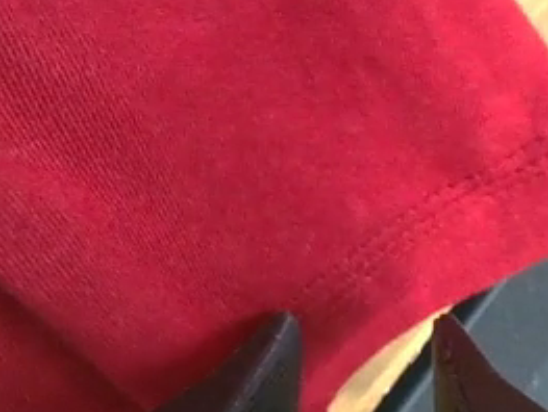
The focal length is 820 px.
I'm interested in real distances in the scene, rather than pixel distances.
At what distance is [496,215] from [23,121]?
3.27 inches

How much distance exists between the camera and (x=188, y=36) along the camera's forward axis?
12.2 centimetres

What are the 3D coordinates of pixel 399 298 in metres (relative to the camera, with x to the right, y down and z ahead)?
(0.022, 0.017, 0.144)

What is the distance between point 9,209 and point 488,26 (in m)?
0.084

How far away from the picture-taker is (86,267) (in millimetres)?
118

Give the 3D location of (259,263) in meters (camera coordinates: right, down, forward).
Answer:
(-0.002, 0.009, 0.135)

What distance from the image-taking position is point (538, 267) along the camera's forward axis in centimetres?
20.4

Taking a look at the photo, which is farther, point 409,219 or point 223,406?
point 409,219

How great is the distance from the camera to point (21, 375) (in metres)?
0.121

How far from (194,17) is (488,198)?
0.062 meters

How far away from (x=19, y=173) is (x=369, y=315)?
0.208ft

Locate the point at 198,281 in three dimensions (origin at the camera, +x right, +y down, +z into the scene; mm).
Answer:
(-11, 12, 130)

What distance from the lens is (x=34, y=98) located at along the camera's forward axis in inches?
4.37

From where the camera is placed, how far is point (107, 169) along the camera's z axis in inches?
4.69

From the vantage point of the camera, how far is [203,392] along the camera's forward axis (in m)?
0.107

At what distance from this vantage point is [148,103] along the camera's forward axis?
12.0 cm

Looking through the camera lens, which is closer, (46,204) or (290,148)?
(46,204)

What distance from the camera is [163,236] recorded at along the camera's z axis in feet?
0.412

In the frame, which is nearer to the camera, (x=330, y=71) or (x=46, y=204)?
(x=46, y=204)

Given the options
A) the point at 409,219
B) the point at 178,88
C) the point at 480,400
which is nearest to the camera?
the point at 480,400

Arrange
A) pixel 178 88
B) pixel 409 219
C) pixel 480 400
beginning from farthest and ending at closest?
pixel 409 219 > pixel 178 88 > pixel 480 400

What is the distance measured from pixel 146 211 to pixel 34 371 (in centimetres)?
2.8
